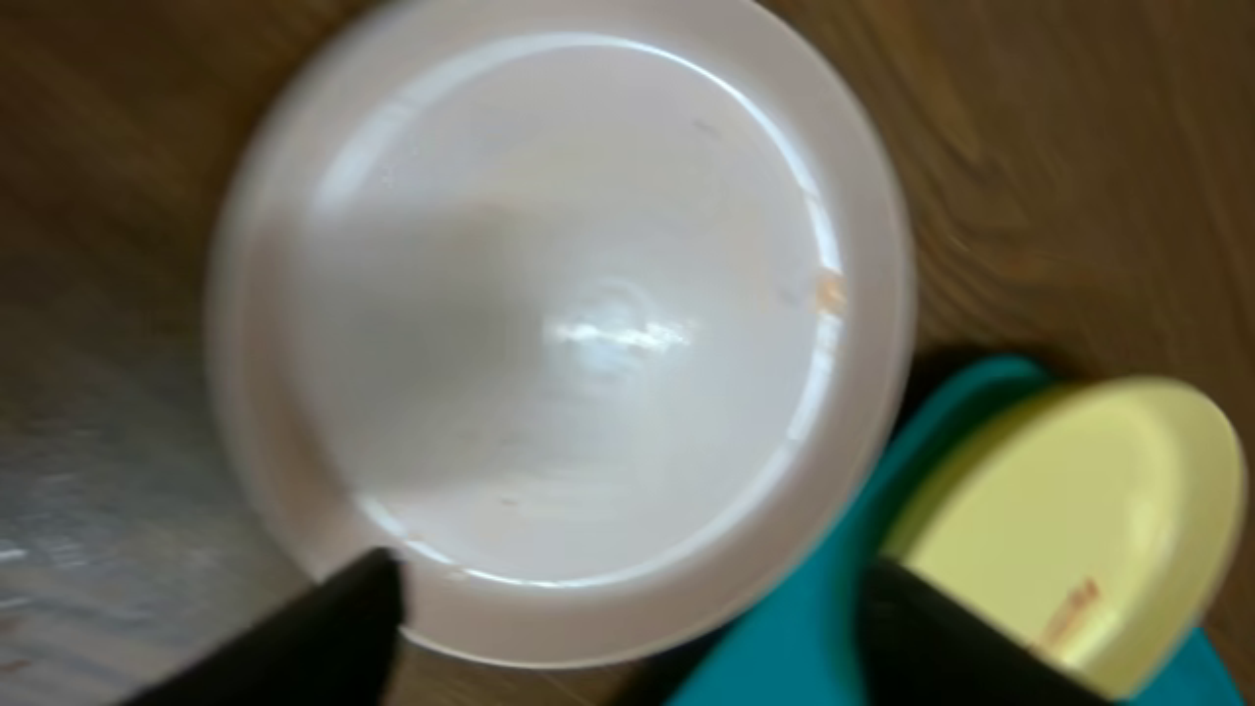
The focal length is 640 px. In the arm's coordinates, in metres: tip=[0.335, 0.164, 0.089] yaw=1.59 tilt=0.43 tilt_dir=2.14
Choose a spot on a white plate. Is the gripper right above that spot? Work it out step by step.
White plate: at (569, 312)
Spot straight below the gripper: (507, 398)
Gap right in the image ≈ 0.018 m
Gap up in the image ≈ 0.024 m
Image right, in the arm's axes = (cos(yaw), sin(yaw)) = (cos(1.59), sin(1.59)) = (-0.019, 1.000)
Image up, in the arm's axes = (-sin(yaw), cos(yaw)) = (-1.000, -0.019)
Move = gap right × image right + gap up × image up = 0.018 × (-0.019, 1.000) + 0.024 × (-1.000, -0.019) = (-0.024, 0.018) m
Target = tip + move = (0.335, 0.164) + (-0.024, 0.018) = (0.311, 0.182) m
Length of the move = √((-0.024)² + 0.018²) = 0.030 m
Lined up (within 0.02 m)? 0.030 ≥ 0.02, so no
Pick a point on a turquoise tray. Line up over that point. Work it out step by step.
Turquoise tray: at (814, 601)
Spot straight below the gripper: (507, 398)
Gap right in the image ≈ 0.117 m
Gap up in the image ≈ -0.097 m
Image right, in the arm's axes = (cos(yaw), sin(yaw)) = (cos(1.59), sin(1.59)) = (-0.019, 1.000)
Image up, in the arm's axes = (-sin(yaw), cos(yaw)) = (-1.000, -0.019)
Move = gap right × image right + gap up × image up = 0.117 × (-0.019, 1.000) + (-0.097) × (-1.000, -0.019) = (0.095, 0.119) m
Target = tip + move = (0.335, 0.164) + (0.095, 0.119) = (0.430, 0.283) m
Length of the move = √(0.095² + 0.119²) = 0.152 m
Already lined up (within 0.02 m)? 0.152 ≥ 0.02, so no
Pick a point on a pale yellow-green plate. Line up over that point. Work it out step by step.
Pale yellow-green plate: at (1099, 499)
Spot straight below the gripper: (507, 398)
Gap right in the image ≈ 0.263 m
Gap up in the image ≈ -0.074 m
Image right, in the arm's axes = (cos(yaw), sin(yaw)) = (cos(1.59), sin(1.59)) = (-0.019, 1.000)
Image up, in the arm's axes = (-sin(yaw), cos(yaw)) = (-1.000, -0.019)
Move = gap right × image right + gap up × image up = 0.263 × (-0.019, 1.000) + (-0.074) × (-1.000, -0.019) = (0.069, 0.264) m
Target = tip + move = (0.335, 0.164) + (0.069, 0.264) = (0.404, 0.428) m
Length of the move = √(0.069² + 0.264²) = 0.273 m
Already lined up (within 0.02 m)? 0.273 ≥ 0.02, so no
